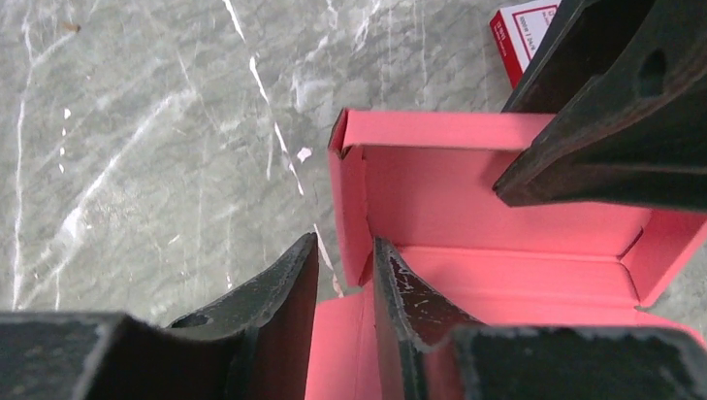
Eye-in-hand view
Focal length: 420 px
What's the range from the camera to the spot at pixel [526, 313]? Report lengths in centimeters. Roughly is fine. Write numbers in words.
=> seventeen centimetres
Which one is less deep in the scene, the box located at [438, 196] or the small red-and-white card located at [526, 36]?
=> the box
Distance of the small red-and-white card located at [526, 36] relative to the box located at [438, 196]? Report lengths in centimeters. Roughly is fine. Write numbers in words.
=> twelve centimetres
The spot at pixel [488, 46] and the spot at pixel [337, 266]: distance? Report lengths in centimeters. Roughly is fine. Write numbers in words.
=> fifteen centimetres
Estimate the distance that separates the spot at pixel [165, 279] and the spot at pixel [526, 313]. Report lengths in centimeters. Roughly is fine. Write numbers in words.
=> seventeen centimetres
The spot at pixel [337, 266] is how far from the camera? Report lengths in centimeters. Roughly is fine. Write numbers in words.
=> twenty-one centimetres
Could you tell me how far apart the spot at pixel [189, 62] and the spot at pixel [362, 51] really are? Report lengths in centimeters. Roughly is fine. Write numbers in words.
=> ten centimetres
